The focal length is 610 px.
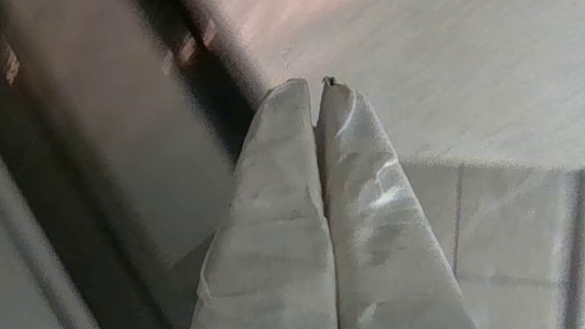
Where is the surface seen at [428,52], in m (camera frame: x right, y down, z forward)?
(0.079, -0.066, 0.359)

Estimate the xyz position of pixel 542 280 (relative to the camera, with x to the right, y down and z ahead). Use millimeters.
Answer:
(150, 70, 380)

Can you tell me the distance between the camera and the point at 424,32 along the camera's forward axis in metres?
0.36

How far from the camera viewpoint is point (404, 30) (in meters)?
0.36

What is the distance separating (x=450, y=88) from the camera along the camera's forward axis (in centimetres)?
36.1

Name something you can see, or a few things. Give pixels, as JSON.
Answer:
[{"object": "open door", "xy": [72, 77]}]

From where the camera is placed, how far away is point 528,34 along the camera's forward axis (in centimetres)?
34.8

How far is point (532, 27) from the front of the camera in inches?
13.66

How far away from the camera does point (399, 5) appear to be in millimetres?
357

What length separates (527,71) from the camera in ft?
1.16

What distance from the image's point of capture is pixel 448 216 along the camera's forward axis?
1.250 ft
